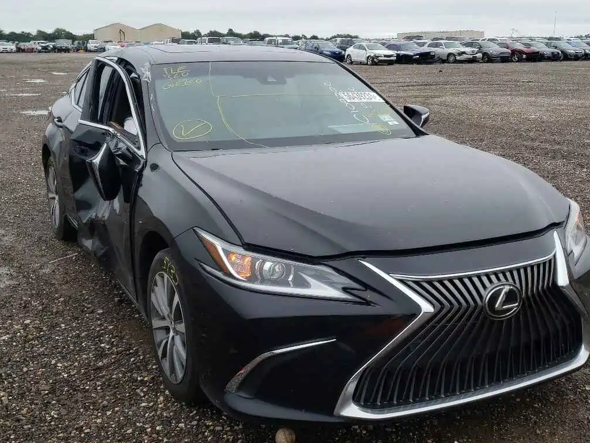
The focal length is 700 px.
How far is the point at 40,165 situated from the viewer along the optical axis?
9481 mm

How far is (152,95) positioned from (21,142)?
8.31m

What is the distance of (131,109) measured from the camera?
4.16m

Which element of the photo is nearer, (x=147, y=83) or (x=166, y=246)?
(x=166, y=246)

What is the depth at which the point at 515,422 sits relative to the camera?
3.21 meters

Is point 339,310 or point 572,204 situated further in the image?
point 572,204

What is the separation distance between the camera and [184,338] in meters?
3.14

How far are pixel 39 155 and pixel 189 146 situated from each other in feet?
23.6

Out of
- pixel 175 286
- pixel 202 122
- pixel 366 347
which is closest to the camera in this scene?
pixel 366 347

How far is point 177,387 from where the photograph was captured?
3.24 meters

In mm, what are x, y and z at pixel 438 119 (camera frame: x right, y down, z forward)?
(2951, -2090, 14413)

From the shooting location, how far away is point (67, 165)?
5.03 meters

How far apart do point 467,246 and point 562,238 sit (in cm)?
58

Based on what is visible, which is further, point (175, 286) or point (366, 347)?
point (175, 286)

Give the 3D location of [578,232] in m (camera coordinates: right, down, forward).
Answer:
(1.33, 0.05, 3.29)

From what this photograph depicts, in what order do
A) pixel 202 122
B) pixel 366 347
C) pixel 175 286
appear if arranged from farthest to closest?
pixel 202 122 > pixel 175 286 > pixel 366 347

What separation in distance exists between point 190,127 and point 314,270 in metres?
1.55

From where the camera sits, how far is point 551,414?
3272mm

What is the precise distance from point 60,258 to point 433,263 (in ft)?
12.6

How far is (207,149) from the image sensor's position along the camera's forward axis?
12.2ft

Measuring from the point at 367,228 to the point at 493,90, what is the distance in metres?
20.6

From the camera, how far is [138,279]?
361 cm

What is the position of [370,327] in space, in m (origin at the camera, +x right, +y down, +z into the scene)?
(0.28, 0.39, 2.55)
